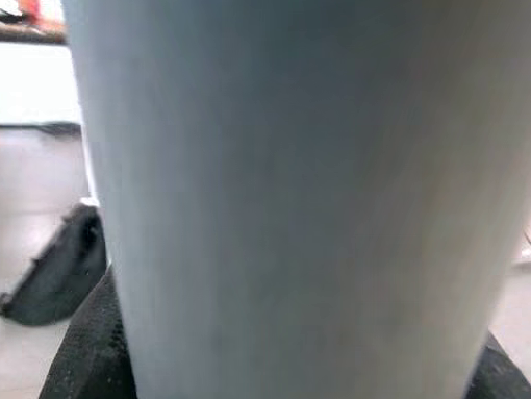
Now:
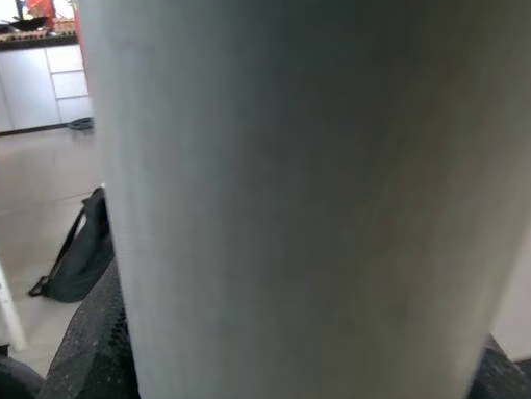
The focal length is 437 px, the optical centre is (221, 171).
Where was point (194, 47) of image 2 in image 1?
out of view
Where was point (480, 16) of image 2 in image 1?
out of view
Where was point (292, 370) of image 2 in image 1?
out of view
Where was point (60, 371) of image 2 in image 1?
on the gripper
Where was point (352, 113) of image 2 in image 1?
out of view
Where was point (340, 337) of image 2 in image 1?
out of view
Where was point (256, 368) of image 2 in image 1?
out of view
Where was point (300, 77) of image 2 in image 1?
out of view
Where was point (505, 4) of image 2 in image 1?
out of view
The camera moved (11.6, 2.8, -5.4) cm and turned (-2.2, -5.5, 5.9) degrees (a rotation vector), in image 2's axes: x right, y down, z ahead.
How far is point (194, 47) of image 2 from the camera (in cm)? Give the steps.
Match in image 1: out of view, so can't triangulate
Depth by eye: about 5.5 cm
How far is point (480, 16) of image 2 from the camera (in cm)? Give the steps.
Match in image 1: out of view, so can't triangulate
Depth by eye: about 5.3 cm
